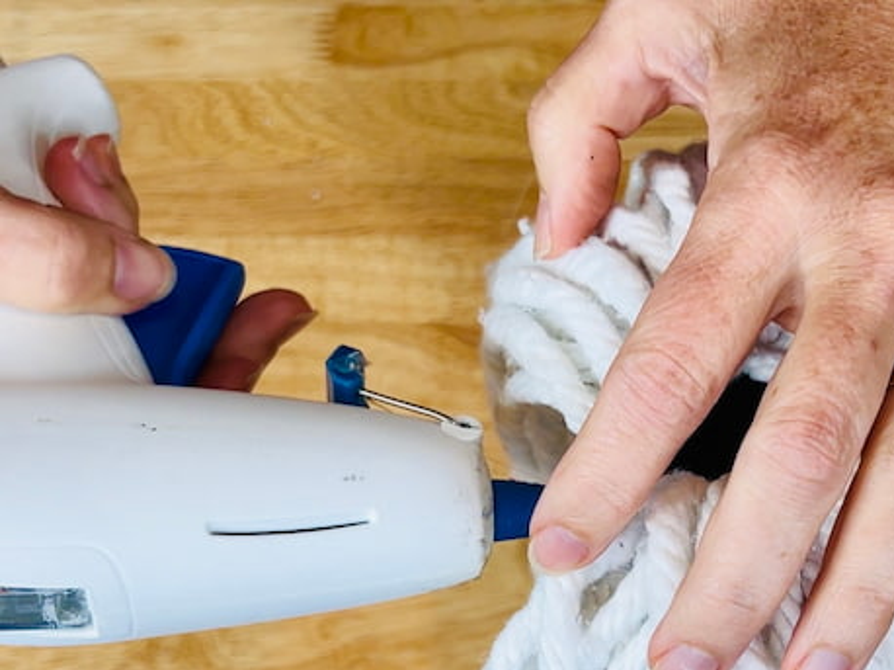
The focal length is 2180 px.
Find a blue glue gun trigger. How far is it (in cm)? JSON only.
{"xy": [188, 315], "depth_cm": 43.8}
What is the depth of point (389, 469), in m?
0.384
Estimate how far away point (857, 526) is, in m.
0.382
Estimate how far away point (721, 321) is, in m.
0.382
